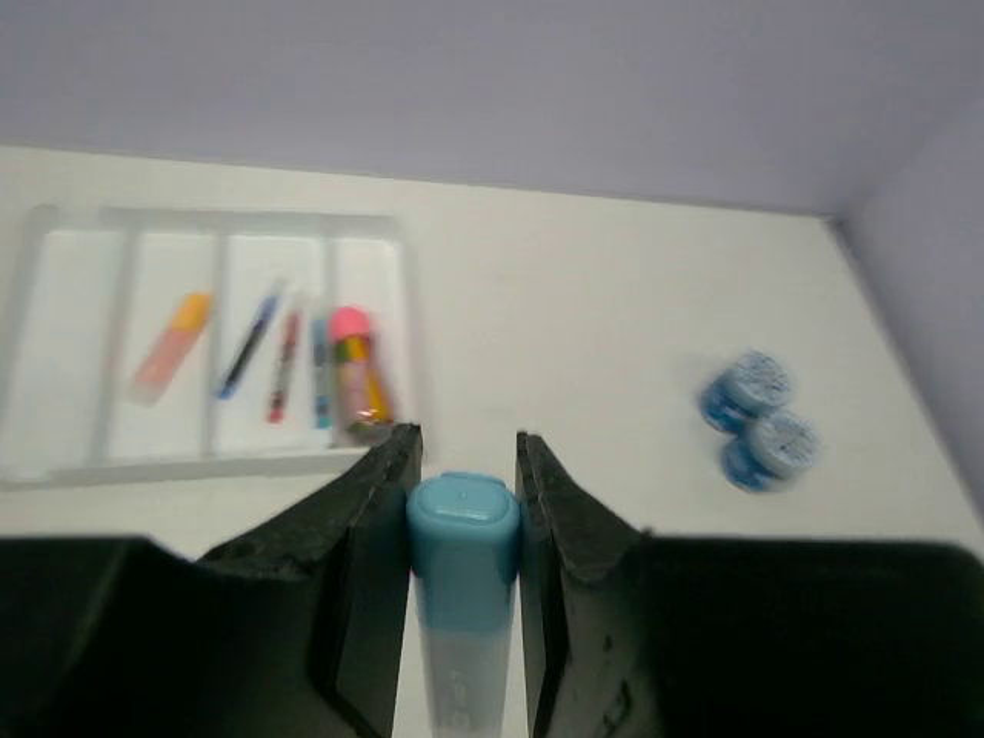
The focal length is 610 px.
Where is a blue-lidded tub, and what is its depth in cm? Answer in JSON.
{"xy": [754, 388], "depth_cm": 59.6}
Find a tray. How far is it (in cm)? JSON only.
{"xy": [103, 277], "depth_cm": 55.7}
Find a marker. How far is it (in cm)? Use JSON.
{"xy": [268, 308], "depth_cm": 57.9}
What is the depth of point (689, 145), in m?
0.735
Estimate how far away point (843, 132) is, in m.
0.747
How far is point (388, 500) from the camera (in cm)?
9.9
